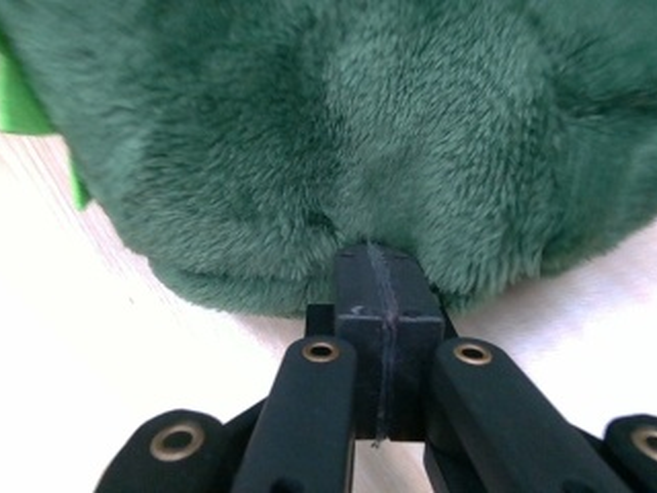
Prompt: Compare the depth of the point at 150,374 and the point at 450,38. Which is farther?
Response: point at 150,374

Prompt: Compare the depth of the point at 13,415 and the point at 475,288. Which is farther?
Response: point at 13,415

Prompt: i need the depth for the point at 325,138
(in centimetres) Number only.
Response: 8.4

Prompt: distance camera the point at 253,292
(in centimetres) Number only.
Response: 9.7

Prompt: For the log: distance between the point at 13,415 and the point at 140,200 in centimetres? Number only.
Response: 8.8

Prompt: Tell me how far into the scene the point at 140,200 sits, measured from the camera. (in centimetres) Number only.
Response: 8.5

